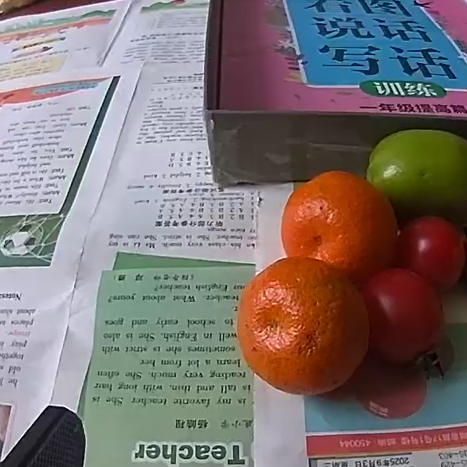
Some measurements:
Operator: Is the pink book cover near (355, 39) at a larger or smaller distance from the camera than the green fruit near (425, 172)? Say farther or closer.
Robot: farther
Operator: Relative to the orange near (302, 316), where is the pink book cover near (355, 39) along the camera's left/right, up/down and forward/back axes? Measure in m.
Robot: 0.038 right, 0.169 up, 0.166 forward
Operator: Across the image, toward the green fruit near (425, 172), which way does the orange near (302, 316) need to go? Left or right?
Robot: right
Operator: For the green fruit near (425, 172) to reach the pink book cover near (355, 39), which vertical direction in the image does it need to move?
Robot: up
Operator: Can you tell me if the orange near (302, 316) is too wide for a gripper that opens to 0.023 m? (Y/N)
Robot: Y
